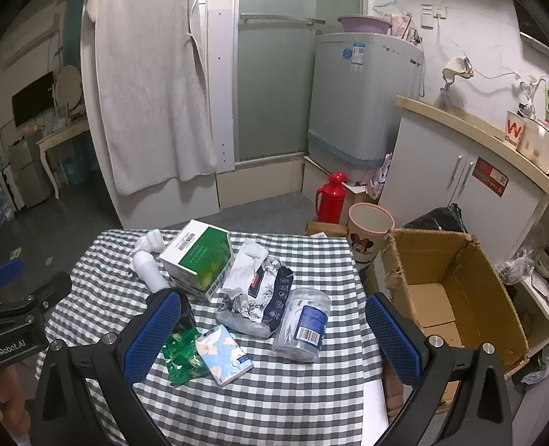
**Question:** Depth of the spot at pixel (x=413, y=116) from the viewer?
**Answer:** 702 millimeters.

**Question:** The green packet at pixel (x=182, y=357) or the box at pixel (x=450, y=292), farther from camera?
**Answer:** The box.

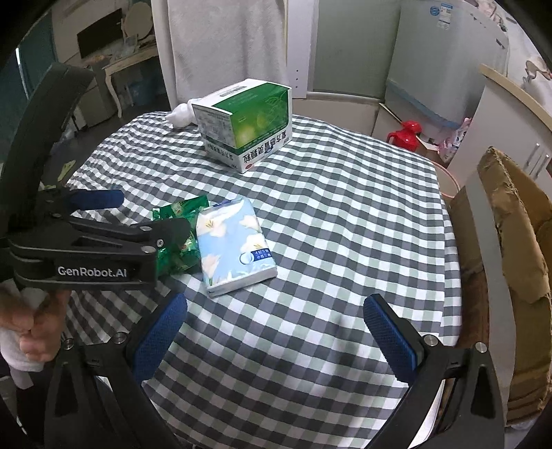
**Question:** Depth of the packet at pixel (x=192, y=257) from the viewer?
**Answer:** 148 millimeters.

**Question:** The spot at pixel (x=176, y=161) or the tissue pack at pixel (x=235, y=241), farther from camera?
**Answer:** The spot at pixel (x=176, y=161).

